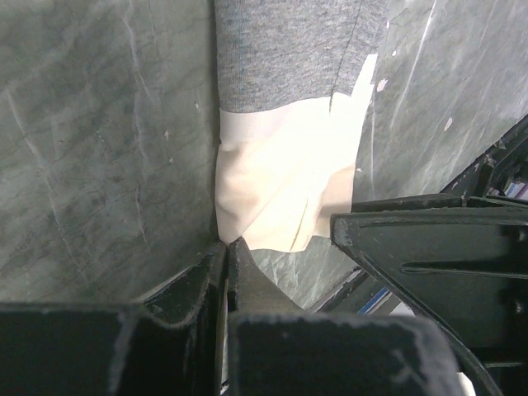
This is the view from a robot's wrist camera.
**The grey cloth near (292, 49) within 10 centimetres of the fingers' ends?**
Yes

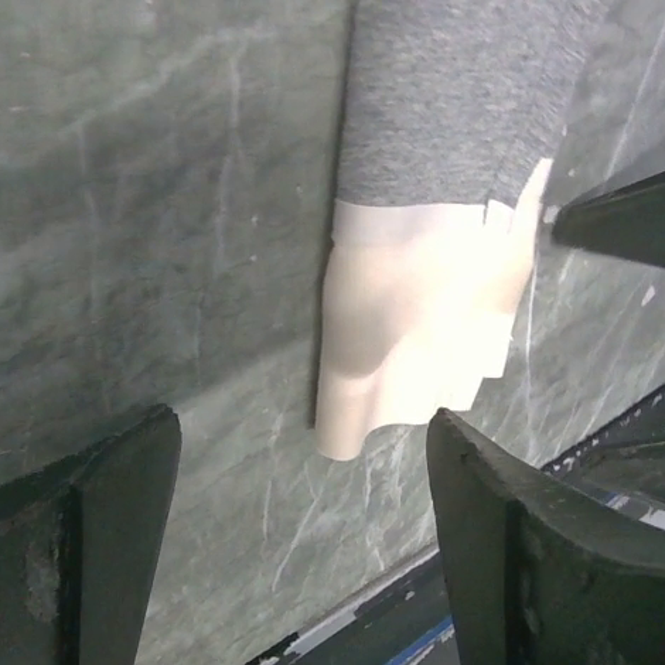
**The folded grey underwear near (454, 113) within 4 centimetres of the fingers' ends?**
No

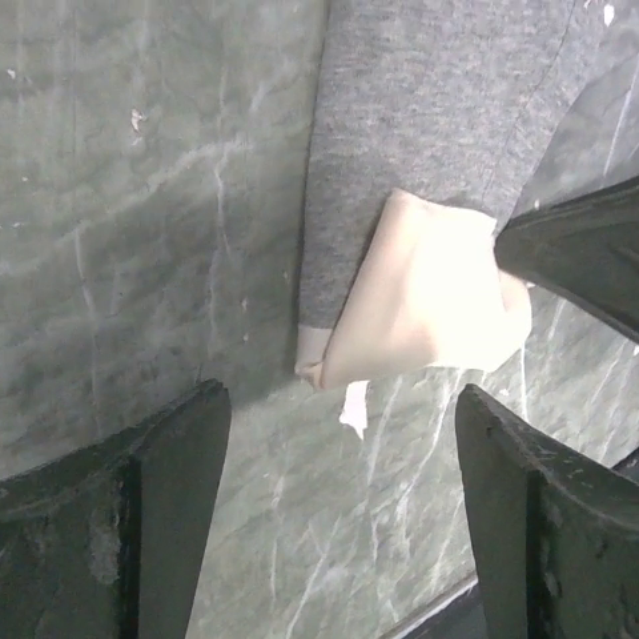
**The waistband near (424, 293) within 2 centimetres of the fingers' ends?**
No

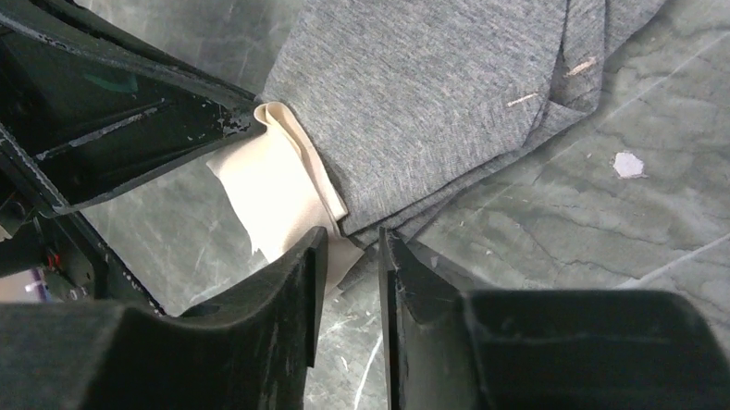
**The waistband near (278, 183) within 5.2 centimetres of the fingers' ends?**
Yes

